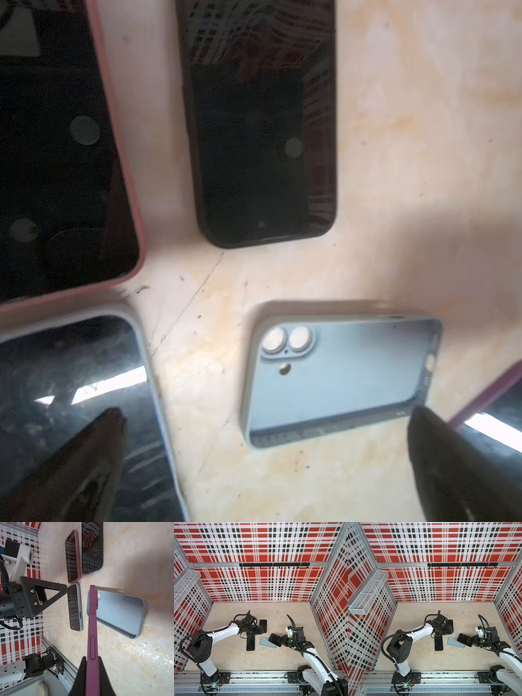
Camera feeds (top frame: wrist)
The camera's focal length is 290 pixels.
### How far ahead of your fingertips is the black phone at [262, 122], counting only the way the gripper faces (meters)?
0.084 meters

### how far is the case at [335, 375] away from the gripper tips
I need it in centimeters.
11.0 centimeters

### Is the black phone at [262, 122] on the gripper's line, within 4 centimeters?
no

